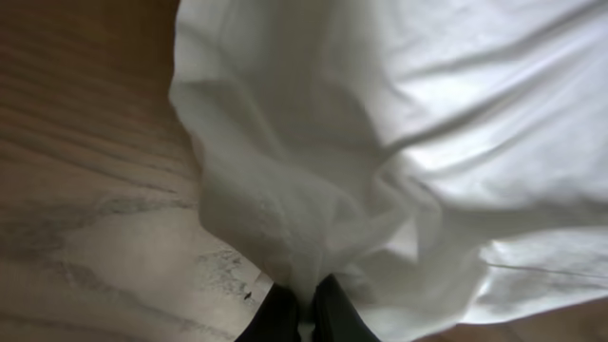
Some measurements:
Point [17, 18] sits 0.131 meters from the camera.
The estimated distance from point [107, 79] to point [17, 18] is 0.040 meters.
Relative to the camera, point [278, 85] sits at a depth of 0.161 meters.
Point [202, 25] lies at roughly 0.145 meters from the camera.
